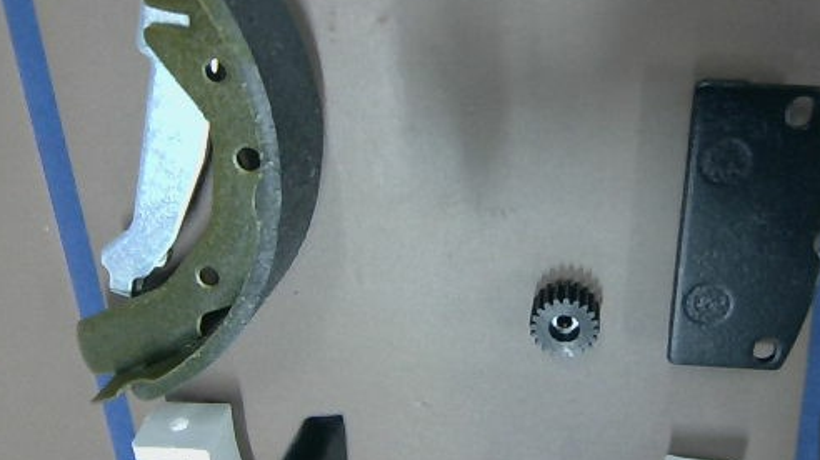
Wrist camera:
Please estimate the fingertips' distance from the small dark toothed bearing gear located at <564, 324>.
around 0.081 m
